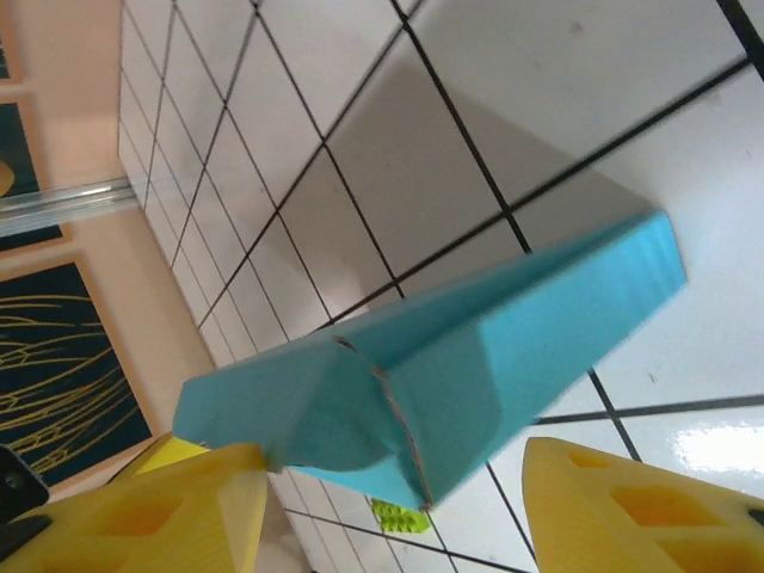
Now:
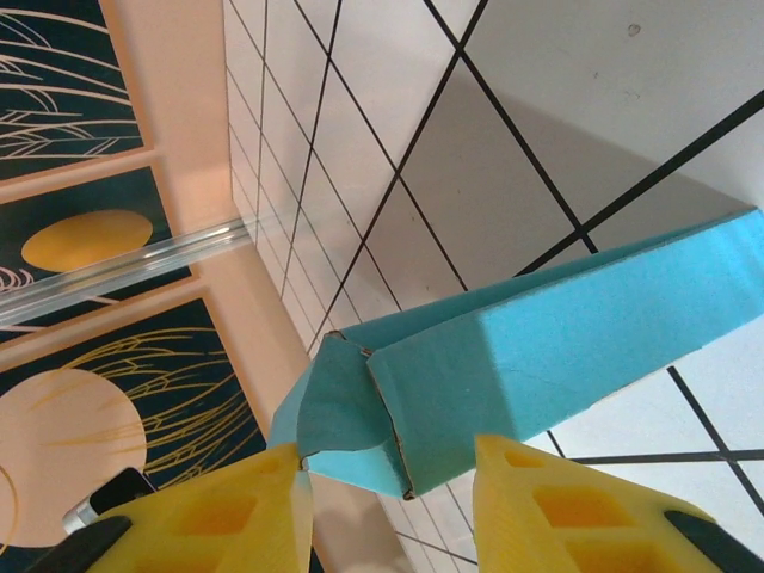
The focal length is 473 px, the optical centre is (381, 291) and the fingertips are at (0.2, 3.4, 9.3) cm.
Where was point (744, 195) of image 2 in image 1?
[648, 194]
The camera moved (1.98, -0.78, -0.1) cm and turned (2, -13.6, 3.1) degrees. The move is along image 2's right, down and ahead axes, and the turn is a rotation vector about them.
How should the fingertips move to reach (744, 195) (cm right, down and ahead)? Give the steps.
Same point in image 1: (648, 194)
Lens distortion: small
Without the rotation = (648, 194) rotated by (-2, 13.6, -3.1) degrees = (813, 174)
Parallax in x = 813 − 744 = 69 px
Pixels from centre = 813 − 381 = 432 px
Depth = (focal length × move right − pixels from centre × move ahead) ÷ parallax = (473 × 1.98 − 432 × (-0.1)) ÷ 69 = (936.54 − (-43.2)) ÷ 69 = 979.74 ÷ 69 = 14.2 cm
Right of the camera = (x − centre x) × depth ÷ focal length = (744 − 381) × 14.2 ÷ 473 = 10.9 cm
Down from the camera = (y − centre y) × depth ÷ focal length = (195 − 291) × 14.2 ÷ 473 = -2.9 cm
Offset = (right, down, depth) − fingertips = (10.9, -2.9, 14.2) − (0.2, 3.4, 9.3) = (10.7, -6.3, 4.9) cm
Would closing now pinch that exact spot? no
